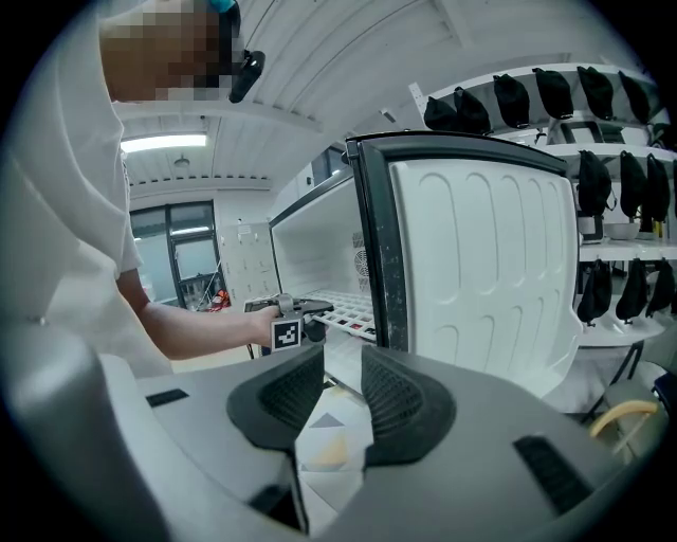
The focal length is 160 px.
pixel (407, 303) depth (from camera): 16 cm.
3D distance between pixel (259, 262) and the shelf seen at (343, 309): 260 cm.
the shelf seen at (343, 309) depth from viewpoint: 36 cm.
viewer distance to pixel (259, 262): 255 cm.
